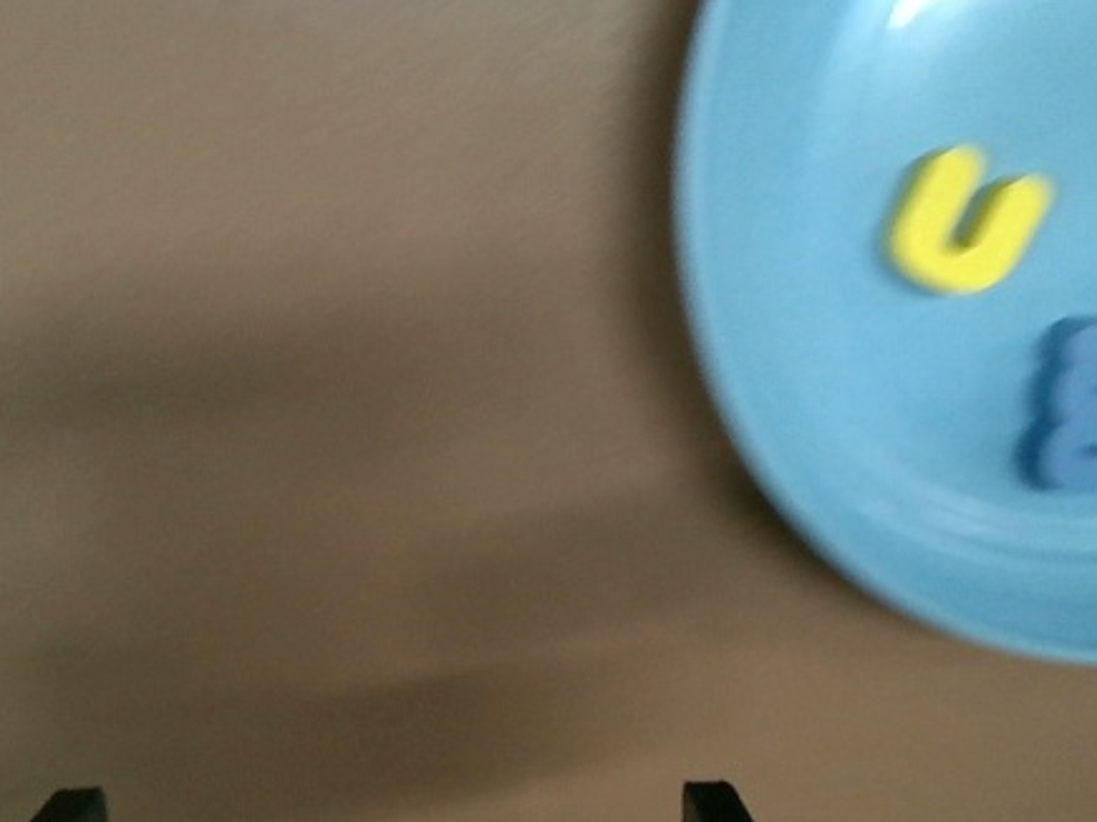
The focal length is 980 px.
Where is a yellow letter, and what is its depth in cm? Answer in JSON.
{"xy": [949, 220], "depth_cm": 18.3}
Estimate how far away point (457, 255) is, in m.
0.194
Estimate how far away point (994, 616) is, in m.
0.195
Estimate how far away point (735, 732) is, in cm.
22.7
